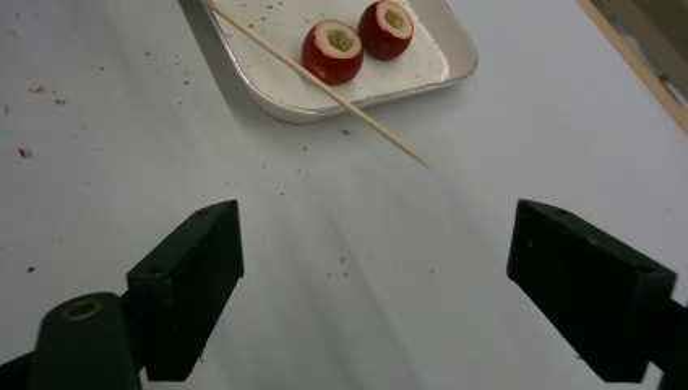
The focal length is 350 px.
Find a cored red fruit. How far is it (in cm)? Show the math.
Position in the image: (333, 47)
Edge pixels: (309, 34), (357, 69)
Span in pixels = sqrt((357 - 309)^2 + (69 - 34)^2) = 59 px
Actual span: about 2.8 cm
Distance = focal length * actual span / span in pixels = 350 * 2.8 / 59 = 16.6 cm
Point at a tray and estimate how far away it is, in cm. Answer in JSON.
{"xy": [438, 60], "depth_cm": 22.5}
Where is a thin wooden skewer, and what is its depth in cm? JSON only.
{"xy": [231, 17], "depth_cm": 18.0}
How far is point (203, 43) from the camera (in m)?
0.17
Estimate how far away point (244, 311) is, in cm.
12.9
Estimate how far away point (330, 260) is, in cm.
14.8
